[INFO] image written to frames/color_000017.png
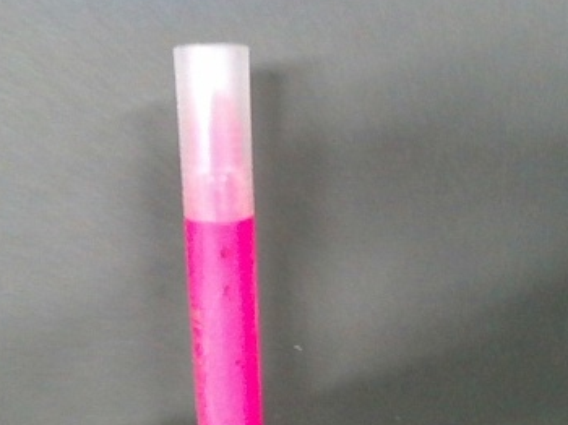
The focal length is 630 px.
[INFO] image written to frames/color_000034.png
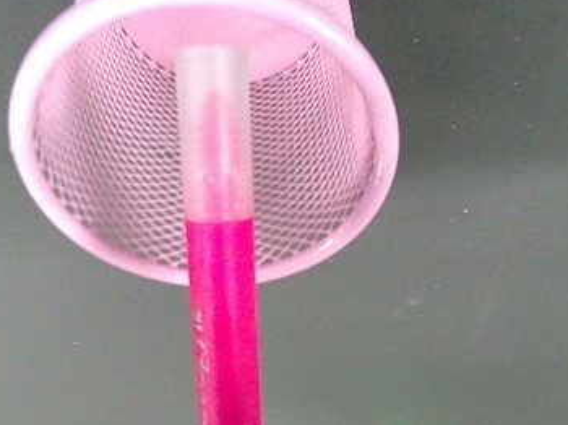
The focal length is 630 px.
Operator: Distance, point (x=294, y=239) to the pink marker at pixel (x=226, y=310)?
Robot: roughly 5.1 centimetres
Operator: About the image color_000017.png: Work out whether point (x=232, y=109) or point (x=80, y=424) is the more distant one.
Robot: point (x=80, y=424)
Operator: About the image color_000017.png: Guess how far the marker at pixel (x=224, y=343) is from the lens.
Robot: roughly 13.0 centimetres
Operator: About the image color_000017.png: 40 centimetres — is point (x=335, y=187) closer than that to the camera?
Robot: yes
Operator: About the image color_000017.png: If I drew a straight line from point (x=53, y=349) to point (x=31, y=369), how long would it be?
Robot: roughly 0.9 centimetres
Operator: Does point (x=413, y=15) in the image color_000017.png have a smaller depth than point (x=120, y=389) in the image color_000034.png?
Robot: yes
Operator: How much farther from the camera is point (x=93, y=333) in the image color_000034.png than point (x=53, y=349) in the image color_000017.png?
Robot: 18.5 centimetres
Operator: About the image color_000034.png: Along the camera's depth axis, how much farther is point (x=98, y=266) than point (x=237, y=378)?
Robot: roughly 18.4 centimetres
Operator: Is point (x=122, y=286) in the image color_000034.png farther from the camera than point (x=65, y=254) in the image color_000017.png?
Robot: yes
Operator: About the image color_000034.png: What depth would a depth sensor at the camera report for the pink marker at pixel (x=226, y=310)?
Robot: roughly 13.3 centimetres
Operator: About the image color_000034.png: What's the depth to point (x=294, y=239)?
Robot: roughly 18.1 centimetres
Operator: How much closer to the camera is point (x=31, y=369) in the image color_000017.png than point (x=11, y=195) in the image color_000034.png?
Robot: 10.9 centimetres
